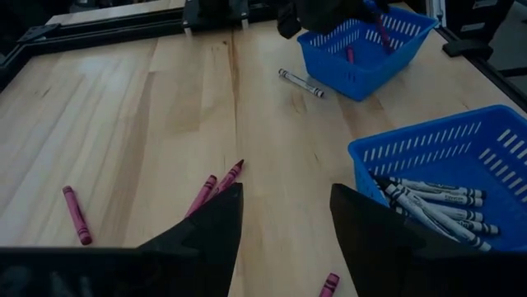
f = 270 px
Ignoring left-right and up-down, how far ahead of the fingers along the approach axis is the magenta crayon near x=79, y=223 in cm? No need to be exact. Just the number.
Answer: 12
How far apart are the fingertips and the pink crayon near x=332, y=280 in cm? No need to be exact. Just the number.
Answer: 14
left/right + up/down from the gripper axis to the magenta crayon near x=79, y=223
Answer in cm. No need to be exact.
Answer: left: 19, then down: 10
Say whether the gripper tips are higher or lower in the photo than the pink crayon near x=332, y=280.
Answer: higher
